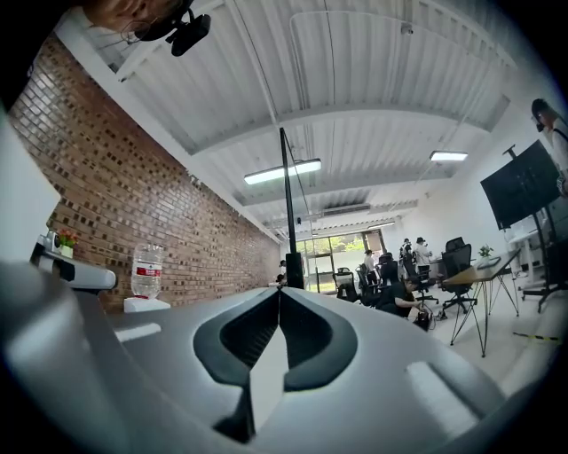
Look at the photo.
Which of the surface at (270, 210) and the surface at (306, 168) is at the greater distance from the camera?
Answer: surface at (270, 210)
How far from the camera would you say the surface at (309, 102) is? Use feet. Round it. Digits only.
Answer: 4
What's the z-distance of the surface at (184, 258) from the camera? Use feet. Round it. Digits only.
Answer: 4
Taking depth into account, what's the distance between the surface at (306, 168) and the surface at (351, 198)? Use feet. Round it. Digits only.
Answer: 6
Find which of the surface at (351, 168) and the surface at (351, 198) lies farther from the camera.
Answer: surface at (351, 198)
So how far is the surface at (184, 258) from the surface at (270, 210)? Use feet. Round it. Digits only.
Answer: 8
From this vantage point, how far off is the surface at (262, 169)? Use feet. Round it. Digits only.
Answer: 7
